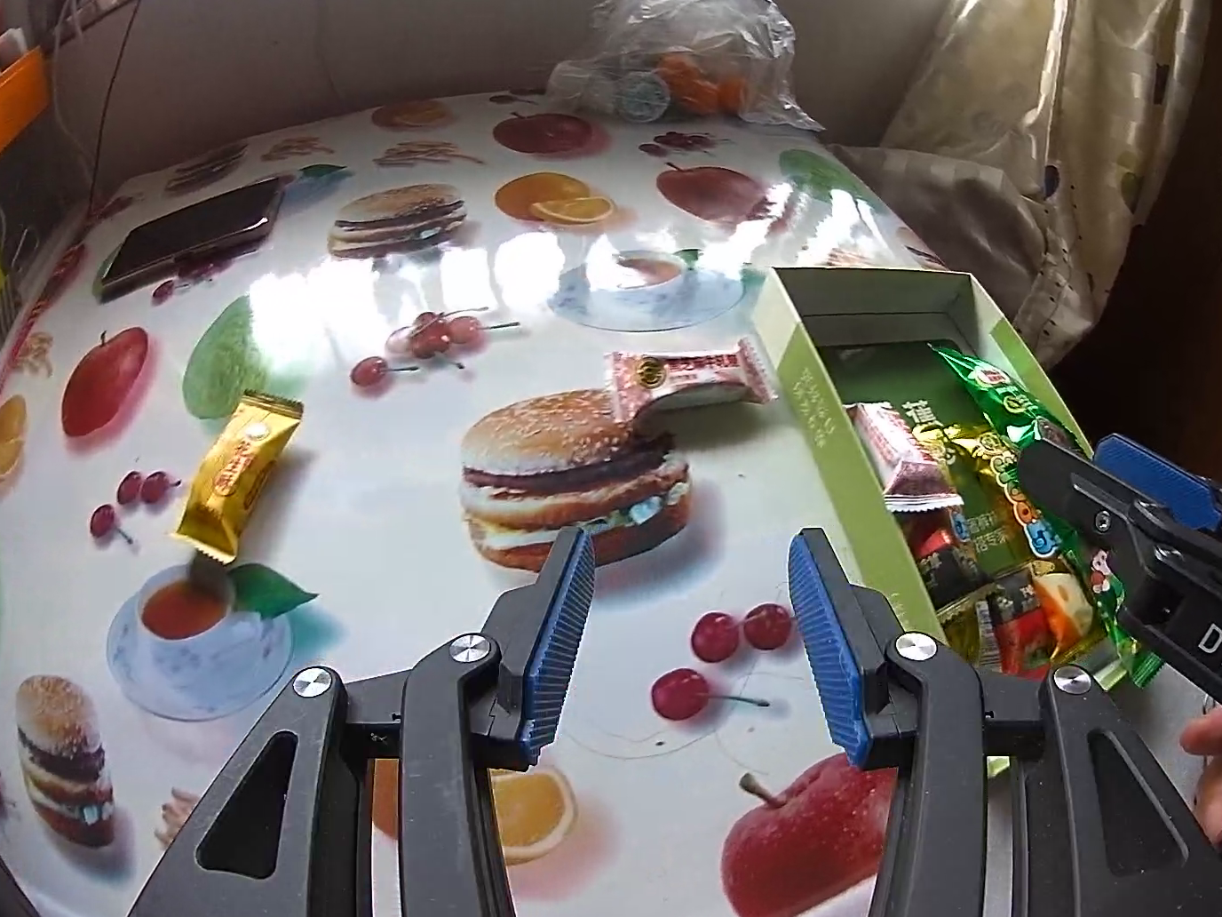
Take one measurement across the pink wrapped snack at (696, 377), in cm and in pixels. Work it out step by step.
Physical size: about 7.6 cm
Opposite edges: (608, 390), (768, 368)
Apparent size = sqrt((768 - 608)^2 + (390 - 368)^2) = 162 px
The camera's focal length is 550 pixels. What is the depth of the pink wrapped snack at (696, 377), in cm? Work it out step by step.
Depth = focal length * physical size / apparent size = 550 * 7.6 / 162 = 25.8 cm
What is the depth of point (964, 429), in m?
0.259
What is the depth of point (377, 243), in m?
0.282
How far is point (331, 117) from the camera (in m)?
0.382
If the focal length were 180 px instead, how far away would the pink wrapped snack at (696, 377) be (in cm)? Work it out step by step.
Depth = focal length * physical size / apparent size = 180 * 7.6 / 162 = 8.4 cm
